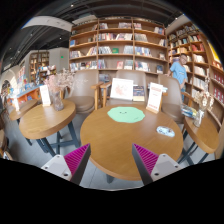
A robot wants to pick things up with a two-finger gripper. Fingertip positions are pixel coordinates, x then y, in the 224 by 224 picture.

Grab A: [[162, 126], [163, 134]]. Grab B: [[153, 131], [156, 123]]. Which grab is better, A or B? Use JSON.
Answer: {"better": "A", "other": "misses"}

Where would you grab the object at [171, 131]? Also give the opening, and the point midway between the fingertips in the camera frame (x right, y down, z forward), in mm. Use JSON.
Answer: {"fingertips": [[165, 135], [166, 126]], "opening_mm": 86, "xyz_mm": [307, 109, 421]}

